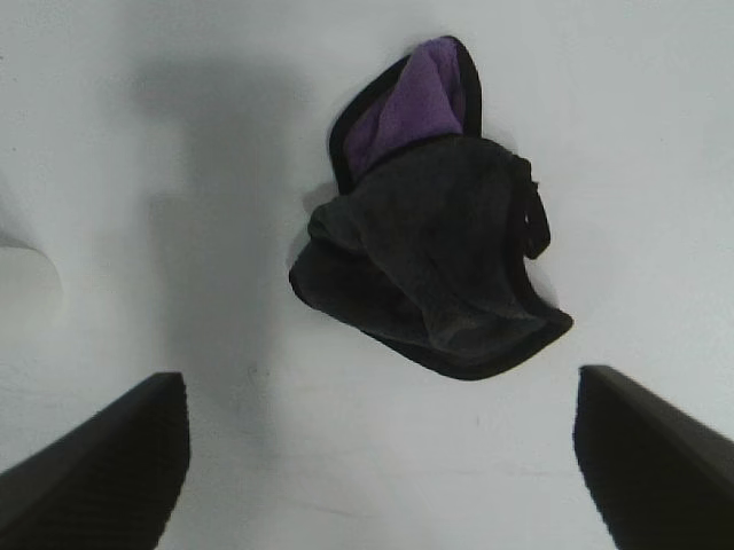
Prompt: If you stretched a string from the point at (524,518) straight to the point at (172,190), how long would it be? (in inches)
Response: Somewhere around 9.3 in.

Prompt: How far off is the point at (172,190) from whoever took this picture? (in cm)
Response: Roughly 31.2 cm from the viewpoint.

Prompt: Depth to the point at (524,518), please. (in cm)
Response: The point at (524,518) sits about 26.8 cm away.

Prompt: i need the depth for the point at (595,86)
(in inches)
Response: Close to 10.2 in.

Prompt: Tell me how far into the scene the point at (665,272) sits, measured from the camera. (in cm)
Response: About 25.3 cm from the camera.

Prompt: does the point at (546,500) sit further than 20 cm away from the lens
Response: yes

